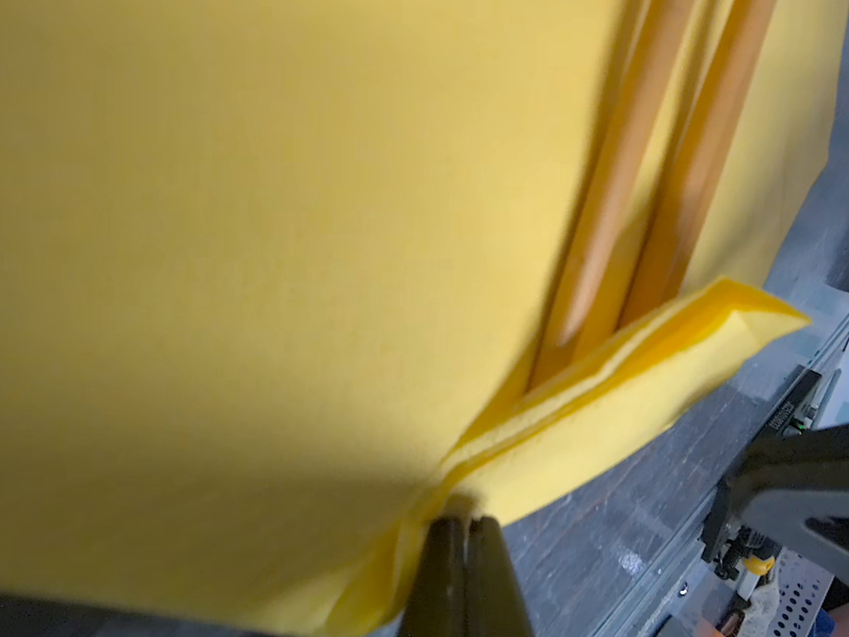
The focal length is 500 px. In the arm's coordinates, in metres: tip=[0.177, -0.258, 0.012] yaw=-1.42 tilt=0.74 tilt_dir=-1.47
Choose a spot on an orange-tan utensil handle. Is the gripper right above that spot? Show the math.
Orange-tan utensil handle: at (694, 168)
Spot straight below the gripper: (446, 541)
Gap right in the picture ≈ 0.061 m
Gap up in the picture ≈ 0.056 m
Picture right, in the arm's axes = (cos(yaw), sin(yaw)) = (cos(-1.42), sin(-1.42)) = (0.150, -0.989)
Picture up, in the arm's axes = (-sin(yaw), cos(yaw)) = (0.989, 0.150)
Move = gap right × picture right + gap up × picture up = 0.061 × (0.150, -0.989) + 0.056 × (0.989, 0.150) = (0.065, -0.052) m
Target = tip + move = (0.177, -0.258) + (0.065, -0.052) = (0.242, -0.310) m
Length of the move = √(0.065² + (-0.052)²) = 0.083 m
Lined up (within 0.02 m)? 0.083 ≥ 0.02, so no
